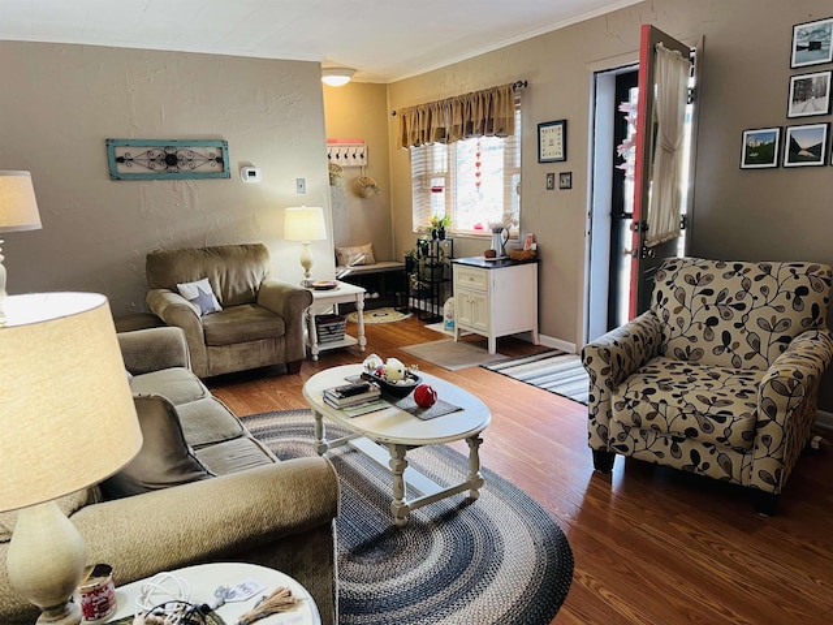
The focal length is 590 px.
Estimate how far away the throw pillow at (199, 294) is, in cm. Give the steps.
Opposite edges: (191, 281), (207, 315)
Physical size ≈ 26.8 cm
Size in pixels = sqrt((207 - 191)^2 + (315 - 281)^2) = 38 px
Depth = focal length * physical size / size in pixels = 590 * 26.8 / 38 = 416.1 cm
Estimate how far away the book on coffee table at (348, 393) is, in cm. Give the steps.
Opposite edges: (323, 401), (378, 386)
Physical size ≈ 24.4 cm
Size in pixels = sqrt((378 - 323)^2 + (401 - 386)^2) = 57 px
Depth = focal length * physical size / size in pixels = 590 * 24.4 / 57 = 252.6 cm
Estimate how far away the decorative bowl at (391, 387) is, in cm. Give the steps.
Opposite edges: (362, 377), (420, 379)
Physical size ≈ 25.4 cm
Size in pixels = sqrt((420 - 362)^2 + (379 - 377)^2) = 58 px
Depth = focal length * physical size / size in pixels = 590 * 25.4 / 58 = 258.4 cm
